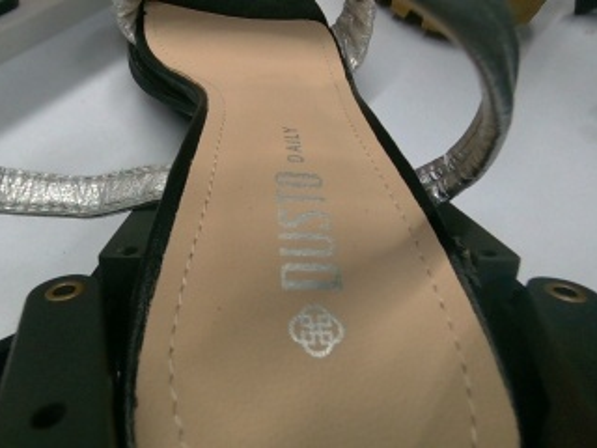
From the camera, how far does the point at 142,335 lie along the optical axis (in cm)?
5.4

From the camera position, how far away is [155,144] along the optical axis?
0.515ft

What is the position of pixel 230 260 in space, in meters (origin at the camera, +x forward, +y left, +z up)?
(0.064, 0.011, -0.006)

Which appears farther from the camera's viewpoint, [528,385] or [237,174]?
[237,174]

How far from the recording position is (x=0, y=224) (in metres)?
0.131

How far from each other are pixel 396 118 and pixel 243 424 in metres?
0.157

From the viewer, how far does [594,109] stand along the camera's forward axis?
20.0cm

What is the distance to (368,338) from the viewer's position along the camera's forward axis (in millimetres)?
57

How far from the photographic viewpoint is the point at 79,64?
0.572ft

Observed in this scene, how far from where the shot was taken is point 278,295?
0.060 m

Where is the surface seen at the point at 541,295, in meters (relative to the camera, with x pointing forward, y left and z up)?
(0.068, -0.039, -0.012)

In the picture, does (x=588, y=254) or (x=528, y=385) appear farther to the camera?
(x=588, y=254)

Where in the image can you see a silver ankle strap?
(38, 187)

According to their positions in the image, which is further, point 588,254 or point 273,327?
point 588,254

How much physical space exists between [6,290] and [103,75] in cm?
10.2

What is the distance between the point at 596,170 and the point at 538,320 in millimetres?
150

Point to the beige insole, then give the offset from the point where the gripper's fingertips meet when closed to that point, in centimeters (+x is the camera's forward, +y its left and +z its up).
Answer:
(280, 280), offset (-4.9, 0.3, -0.7)

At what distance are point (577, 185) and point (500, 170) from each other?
0.031 m

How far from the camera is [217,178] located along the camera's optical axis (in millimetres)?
80
